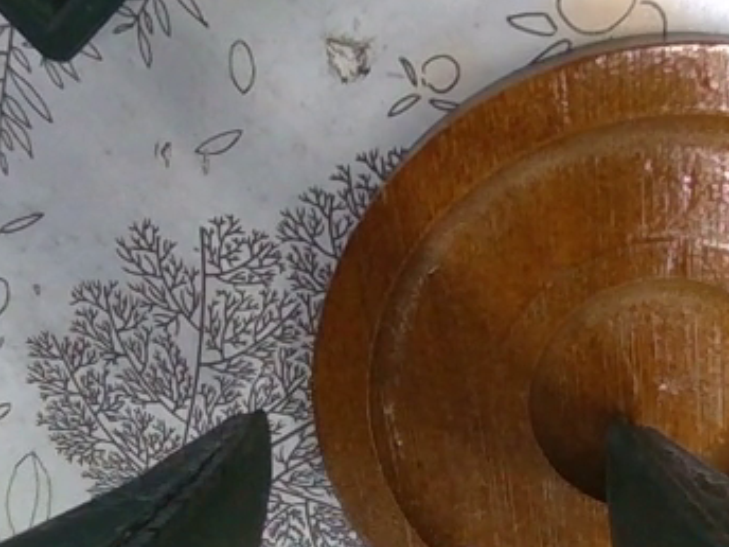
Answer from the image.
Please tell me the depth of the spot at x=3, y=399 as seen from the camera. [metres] The camera is 0.166 metres from the spot at x=3, y=399.
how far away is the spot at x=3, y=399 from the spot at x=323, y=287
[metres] I get 0.063 metres.
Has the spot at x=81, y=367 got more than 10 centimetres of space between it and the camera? yes
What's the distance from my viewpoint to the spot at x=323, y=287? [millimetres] Maybe 149 millimetres.
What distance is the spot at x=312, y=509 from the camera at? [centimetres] About 16.5 centimetres.
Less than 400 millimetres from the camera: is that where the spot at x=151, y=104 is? yes
